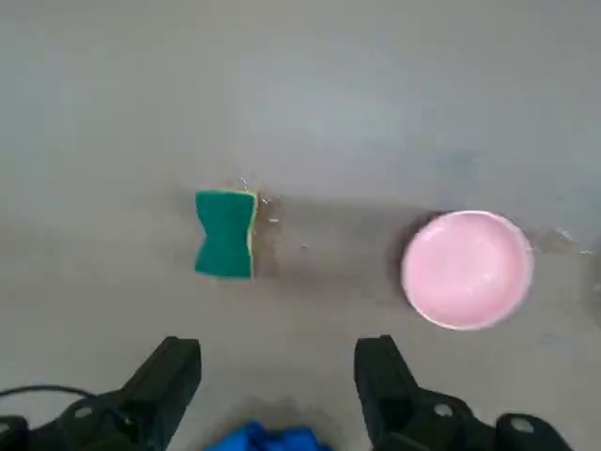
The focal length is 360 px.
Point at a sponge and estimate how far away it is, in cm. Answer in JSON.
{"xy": [225, 234], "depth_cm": 42.0}
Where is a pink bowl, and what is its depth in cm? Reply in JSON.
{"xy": [468, 270], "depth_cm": 42.8}
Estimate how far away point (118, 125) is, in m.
0.425
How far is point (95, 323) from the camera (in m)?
0.479
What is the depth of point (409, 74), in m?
0.402
